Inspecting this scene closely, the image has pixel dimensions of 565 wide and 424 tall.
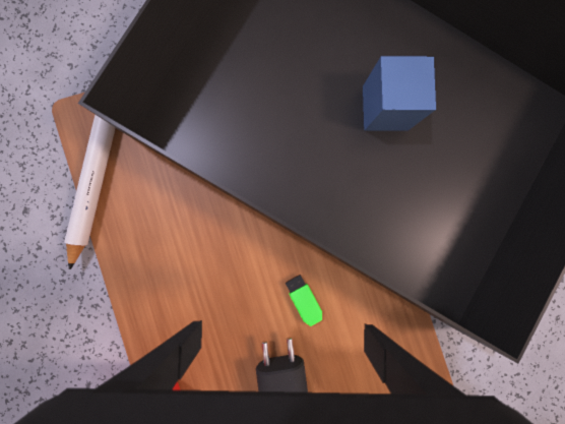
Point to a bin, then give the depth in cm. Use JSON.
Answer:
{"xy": [386, 196], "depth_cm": 21.4}

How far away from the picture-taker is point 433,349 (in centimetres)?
20.8

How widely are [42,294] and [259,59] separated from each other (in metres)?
0.256

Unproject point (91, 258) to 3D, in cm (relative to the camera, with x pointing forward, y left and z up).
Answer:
(20.9, 15.2, -3.8)

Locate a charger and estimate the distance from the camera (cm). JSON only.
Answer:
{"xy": [281, 371], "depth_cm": 18.1}

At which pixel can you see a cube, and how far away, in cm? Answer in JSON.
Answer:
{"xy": [398, 93], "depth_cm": 18.1}

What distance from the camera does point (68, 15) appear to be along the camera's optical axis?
0.223m

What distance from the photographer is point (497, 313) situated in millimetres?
182

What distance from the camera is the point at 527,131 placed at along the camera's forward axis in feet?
0.726

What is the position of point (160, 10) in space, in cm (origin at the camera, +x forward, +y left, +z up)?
(17.5, 7.9, 13.0)

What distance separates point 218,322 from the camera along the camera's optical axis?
206 millimetres

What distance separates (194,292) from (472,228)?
235 mm

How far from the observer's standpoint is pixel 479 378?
0.686 feet

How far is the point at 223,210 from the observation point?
21.2 centimetres

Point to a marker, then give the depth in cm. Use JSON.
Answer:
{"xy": [88, 189], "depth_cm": 19.8}

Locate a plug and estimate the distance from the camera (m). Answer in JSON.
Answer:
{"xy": [304, 300], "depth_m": 0.201}

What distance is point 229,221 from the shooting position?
21.2cm

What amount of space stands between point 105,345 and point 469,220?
1.027ft

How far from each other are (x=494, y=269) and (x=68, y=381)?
0.349m
